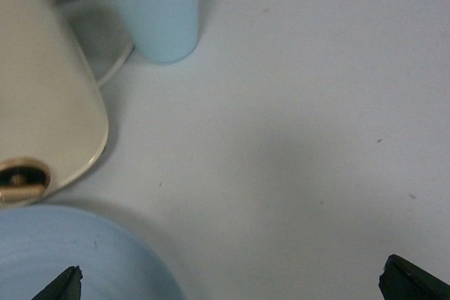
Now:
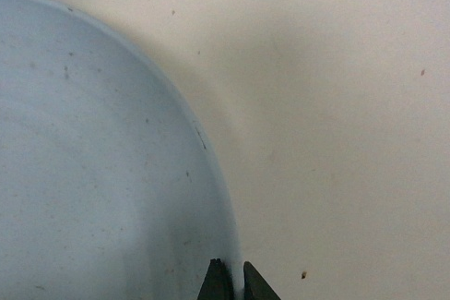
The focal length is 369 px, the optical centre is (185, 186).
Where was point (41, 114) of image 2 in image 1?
[91, 267]
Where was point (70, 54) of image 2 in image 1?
[106, 230]
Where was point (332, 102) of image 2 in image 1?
[269, 235]
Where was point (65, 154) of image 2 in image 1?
[107, 290]
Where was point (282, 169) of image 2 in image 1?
[241, 283]
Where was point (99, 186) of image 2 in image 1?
out of view
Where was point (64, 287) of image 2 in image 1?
out of view
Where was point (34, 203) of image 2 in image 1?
out of view
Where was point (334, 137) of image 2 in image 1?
[272, 258]
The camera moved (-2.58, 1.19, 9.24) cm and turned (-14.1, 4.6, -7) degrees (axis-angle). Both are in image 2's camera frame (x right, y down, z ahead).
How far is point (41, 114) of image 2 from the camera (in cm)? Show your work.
Same point in image 1: (91, 267)
Lens distortion: small
With the camera's turn undone = (91, 267) rotated by (14.1, -4.6, 7) degrees = (57, 162)
Shift in y = 162 - 114 = 48 px
Pixels from centre = 162 - 186 = -24 px
Depth = (focal length · move down - pixels from centre · move ahead) / shift = (369 · 1.19 - (-24) · 9.24) / 48 = (439.11 - (-221.76)) / 48 = 660.87 / 48 = 13.8 cm
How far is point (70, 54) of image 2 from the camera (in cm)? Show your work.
Same point in image 1: (106, 230)
Lens distortion: small
With the camera's turn undone = (106, 230) rotated by (14.1, -4.6, 7) degrees = (75, 127)
Shift in y = 127 - 54 = 73 px
Pixels from centre = 127 - 186 = -59 px
Depth = (focal length · move down - pixels from centre · move ahead) / shift = (369 · 1.19 - (-59) · 9.24) / 73 = (439.11 - (-545.16)) / 73 = 984.27 / 73 = 13.5 cm
